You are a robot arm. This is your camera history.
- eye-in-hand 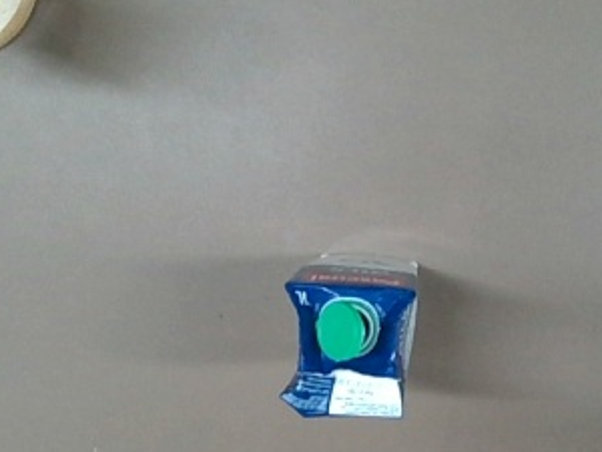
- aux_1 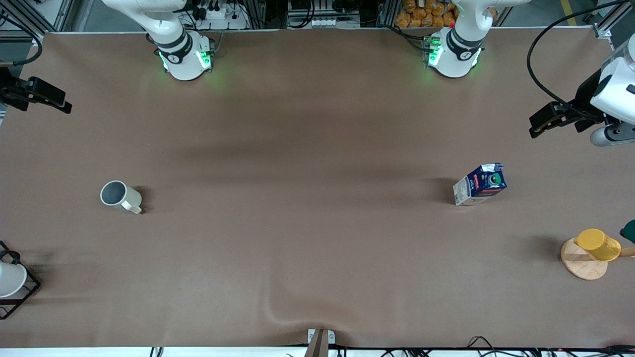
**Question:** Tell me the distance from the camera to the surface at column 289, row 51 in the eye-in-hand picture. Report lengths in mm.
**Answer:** 604 mm

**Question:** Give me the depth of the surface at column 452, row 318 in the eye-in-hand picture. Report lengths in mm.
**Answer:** 597 mm

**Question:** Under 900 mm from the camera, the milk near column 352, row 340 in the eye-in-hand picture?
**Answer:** yes

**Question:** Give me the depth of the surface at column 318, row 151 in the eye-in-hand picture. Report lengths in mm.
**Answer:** 605 mm

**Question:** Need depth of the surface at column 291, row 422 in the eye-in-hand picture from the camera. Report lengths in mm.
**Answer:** 618 mm

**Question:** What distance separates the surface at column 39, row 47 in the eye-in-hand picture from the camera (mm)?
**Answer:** 630 mm

